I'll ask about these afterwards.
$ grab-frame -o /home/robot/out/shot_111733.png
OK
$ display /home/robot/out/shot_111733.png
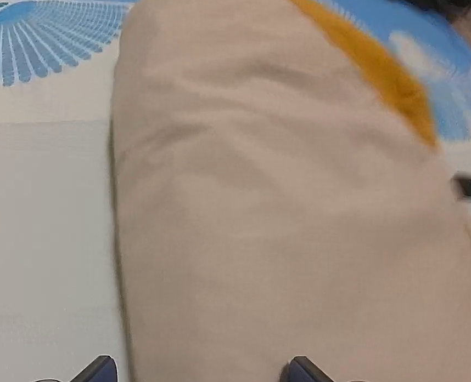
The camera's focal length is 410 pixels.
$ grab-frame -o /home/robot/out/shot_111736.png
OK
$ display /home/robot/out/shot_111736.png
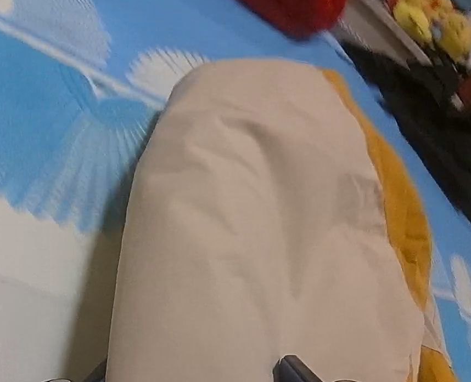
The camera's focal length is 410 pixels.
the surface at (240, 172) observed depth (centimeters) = 17.0
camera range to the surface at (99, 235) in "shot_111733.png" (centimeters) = 24.4
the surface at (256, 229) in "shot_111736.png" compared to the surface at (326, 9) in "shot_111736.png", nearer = surface at (256, 229) in "shot_111736.png"
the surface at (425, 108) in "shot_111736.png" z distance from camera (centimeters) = 97.7
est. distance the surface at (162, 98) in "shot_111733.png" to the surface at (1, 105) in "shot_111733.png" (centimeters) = 16.5
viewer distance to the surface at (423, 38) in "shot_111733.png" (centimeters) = 82.8
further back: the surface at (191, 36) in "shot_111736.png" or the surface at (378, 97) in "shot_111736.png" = surface at (378, 97) in "shot_111736.png"
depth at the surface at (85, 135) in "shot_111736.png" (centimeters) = 28.0
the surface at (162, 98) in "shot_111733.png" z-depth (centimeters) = 19.8
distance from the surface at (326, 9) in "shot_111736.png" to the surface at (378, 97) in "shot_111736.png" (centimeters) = 32.8
